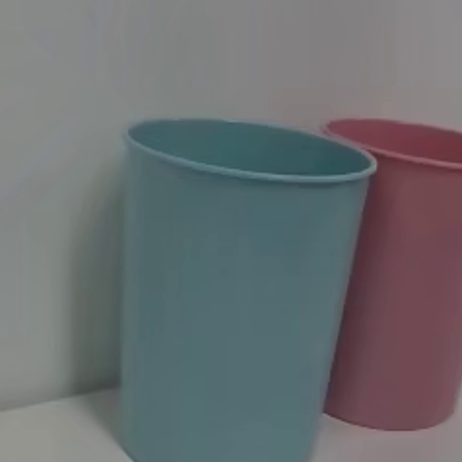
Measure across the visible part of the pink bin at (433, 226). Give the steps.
Actual span ~ 25.8 cm
Edges: (425, 125), (425, 428)
Span in pixels = 428 - 125 = 303 px
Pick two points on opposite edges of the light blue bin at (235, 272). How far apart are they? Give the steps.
Actual span ~ 14.0 cm
Edges: (123, 300), (340, 311)
Span in pixels = sqrt((340 - 123)**2 + (311 - 300)**2) = 217 px
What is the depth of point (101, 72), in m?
0.52
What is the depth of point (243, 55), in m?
0.58
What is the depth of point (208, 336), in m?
0.46
